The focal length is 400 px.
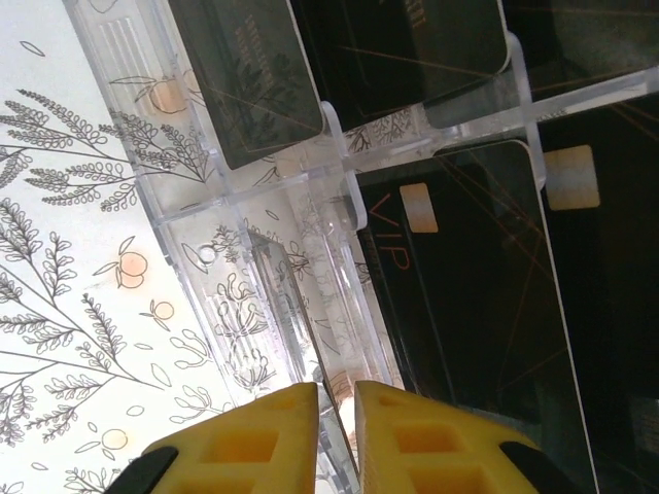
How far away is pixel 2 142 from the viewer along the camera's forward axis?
131mm

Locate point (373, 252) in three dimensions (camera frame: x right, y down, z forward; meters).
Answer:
(0.011, 0.002, 0.106)

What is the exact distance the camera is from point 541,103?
67 millimetres

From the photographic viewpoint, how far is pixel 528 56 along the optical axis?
0.067m

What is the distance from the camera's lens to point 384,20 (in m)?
0.078

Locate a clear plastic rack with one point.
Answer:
(257,268)

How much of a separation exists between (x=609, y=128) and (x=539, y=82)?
1.3 cm

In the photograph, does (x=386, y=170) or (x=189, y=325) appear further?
(x=189, y=325)

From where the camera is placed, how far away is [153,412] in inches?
6.10

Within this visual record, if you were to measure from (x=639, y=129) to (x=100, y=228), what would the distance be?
15.2 centimetres

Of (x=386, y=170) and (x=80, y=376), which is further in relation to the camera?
(x=80, y=376)

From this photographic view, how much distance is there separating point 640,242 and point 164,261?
139 millimetres

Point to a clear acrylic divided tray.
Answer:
[247,298]

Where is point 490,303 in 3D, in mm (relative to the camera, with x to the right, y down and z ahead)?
(32, 11, 81)

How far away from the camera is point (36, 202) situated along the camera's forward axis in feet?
0.445

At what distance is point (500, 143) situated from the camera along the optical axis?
68 millimetres

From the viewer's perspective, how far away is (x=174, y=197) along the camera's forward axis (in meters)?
0.144

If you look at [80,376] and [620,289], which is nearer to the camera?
[620,289]

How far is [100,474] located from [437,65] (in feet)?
0.602
